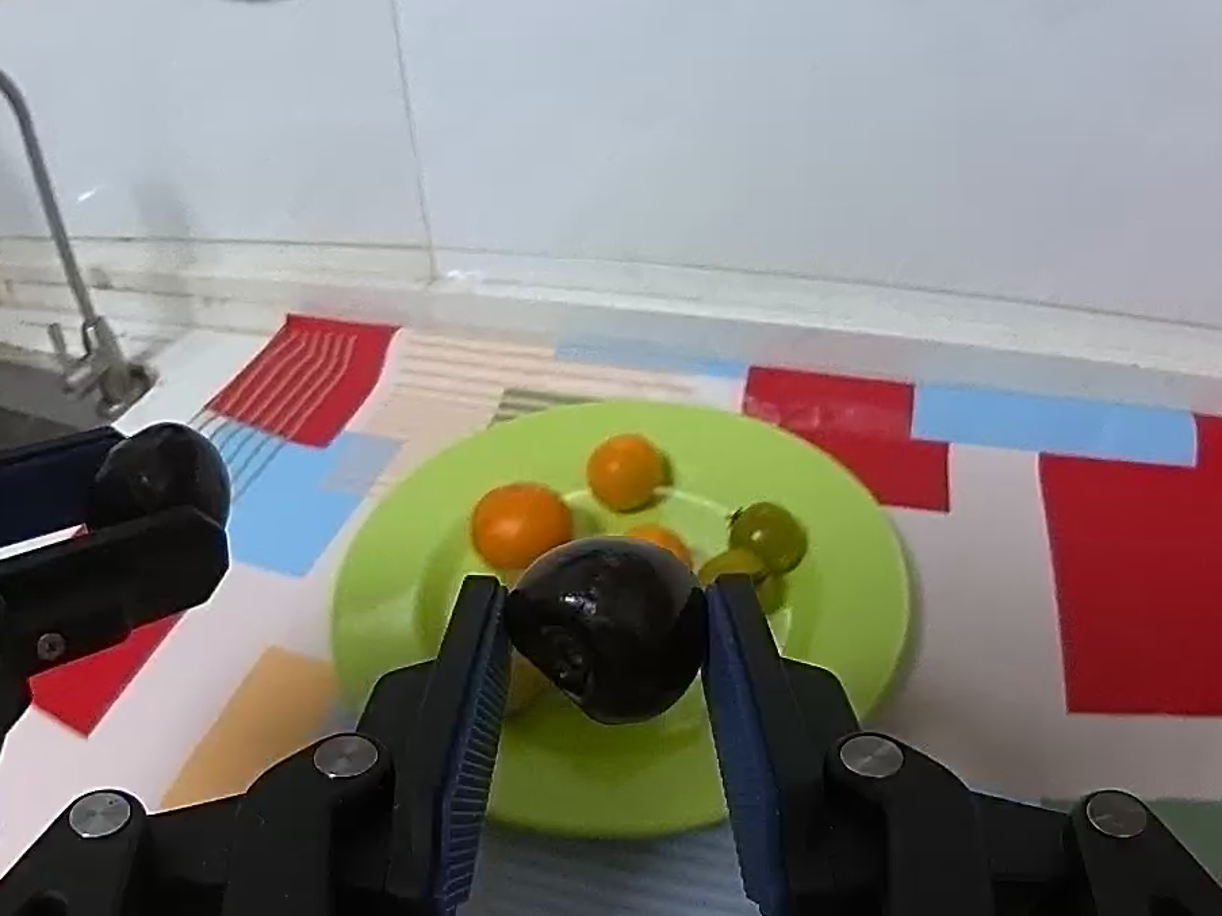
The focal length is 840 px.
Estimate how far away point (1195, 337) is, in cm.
35.4
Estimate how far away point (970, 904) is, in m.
0.06
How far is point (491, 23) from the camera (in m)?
0.39
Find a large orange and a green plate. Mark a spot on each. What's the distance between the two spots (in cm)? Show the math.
Large orange: at (521, 521), depth: about 31.4 cm
Green plate: at (566, 771), depth: about 24.5 cm
Gap across the image: about 7.4 cm
Depth gap = 31.4 - 24.5 = 6.9 cm
Straight-line distance = sqrt(gap across the image^2 + depth gap^2) = sqrt(7.4^2 + 6.9^2) = 10.1 cm
